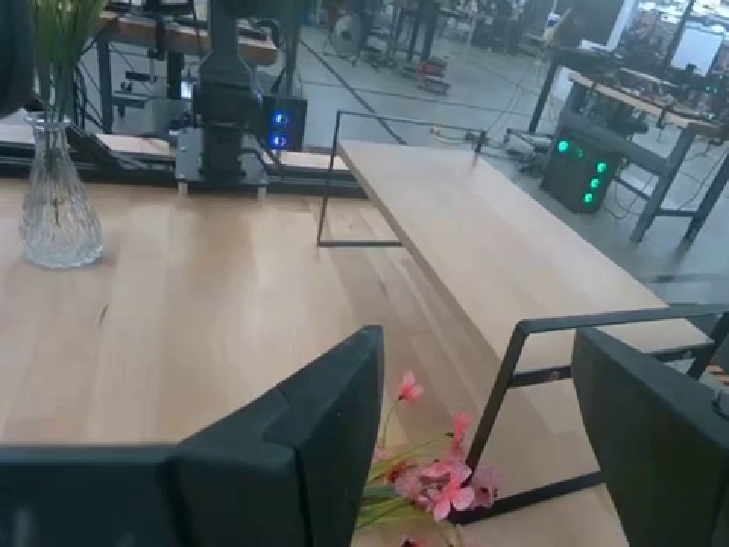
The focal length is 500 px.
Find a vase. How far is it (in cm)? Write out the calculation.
Pixel: (61, 236)
Edges: (47, 115), (64, 267)
Size in the image = sqrt((64 - 47)^2 + (267 - 115)^2) = 153 px
Real size ≈ 15.0 cm
Distance from the camera = focal length * real size / size in the image = 500 * 15.0 / 153 = 49.0 cm
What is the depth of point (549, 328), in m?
0.29
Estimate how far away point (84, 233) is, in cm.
50.4
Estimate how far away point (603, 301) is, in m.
0.40
